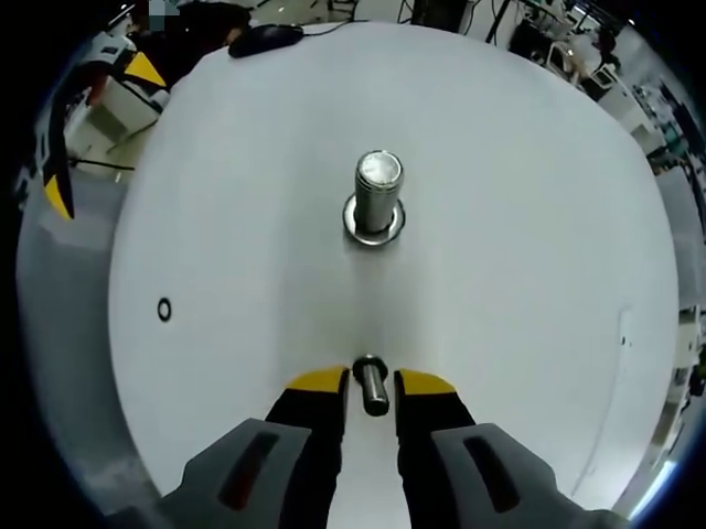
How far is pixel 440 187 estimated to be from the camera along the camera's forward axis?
5.98 inches

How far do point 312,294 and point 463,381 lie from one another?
0.112 m

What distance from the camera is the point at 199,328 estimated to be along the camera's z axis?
5.22 inches

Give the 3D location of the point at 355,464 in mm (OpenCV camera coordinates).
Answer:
(-4, 133, 118)

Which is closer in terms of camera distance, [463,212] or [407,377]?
[407,377]

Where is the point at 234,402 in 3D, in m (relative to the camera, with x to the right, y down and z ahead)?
(-0.087, 0.092, 0.124)

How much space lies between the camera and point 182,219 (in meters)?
0.146

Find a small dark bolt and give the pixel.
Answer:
(372,388)

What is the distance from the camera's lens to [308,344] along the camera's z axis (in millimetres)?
133

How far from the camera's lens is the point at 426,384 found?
0.289 feet

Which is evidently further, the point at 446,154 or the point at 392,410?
the point at 446,154

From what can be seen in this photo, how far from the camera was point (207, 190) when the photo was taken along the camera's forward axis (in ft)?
0.493

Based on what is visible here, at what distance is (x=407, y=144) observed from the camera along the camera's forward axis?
158 mm

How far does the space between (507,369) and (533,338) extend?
1.22 inches

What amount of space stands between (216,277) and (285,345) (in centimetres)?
6.7

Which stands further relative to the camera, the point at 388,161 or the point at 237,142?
the point at 237,142

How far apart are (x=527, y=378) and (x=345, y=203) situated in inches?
7.23

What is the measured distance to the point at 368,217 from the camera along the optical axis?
0.110 m
